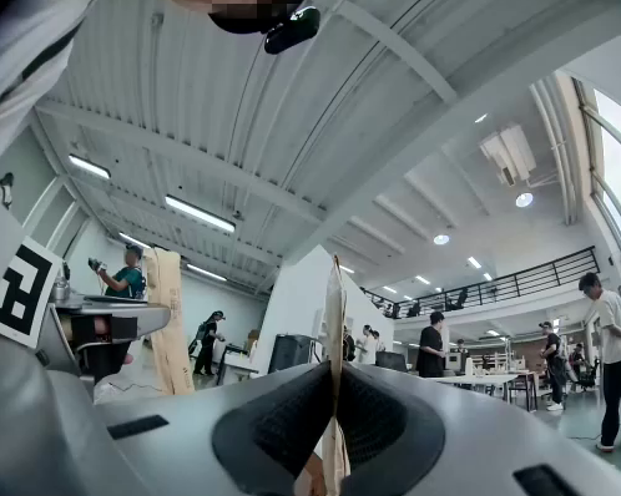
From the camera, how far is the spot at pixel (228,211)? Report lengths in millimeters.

3013 mm

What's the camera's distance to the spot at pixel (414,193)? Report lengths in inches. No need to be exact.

212 in

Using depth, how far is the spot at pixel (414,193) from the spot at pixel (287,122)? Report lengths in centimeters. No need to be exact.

516 cm

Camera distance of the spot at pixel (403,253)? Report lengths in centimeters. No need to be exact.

782 cm

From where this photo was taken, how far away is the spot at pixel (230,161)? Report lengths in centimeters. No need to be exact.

212 cm

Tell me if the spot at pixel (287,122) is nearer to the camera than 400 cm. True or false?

True

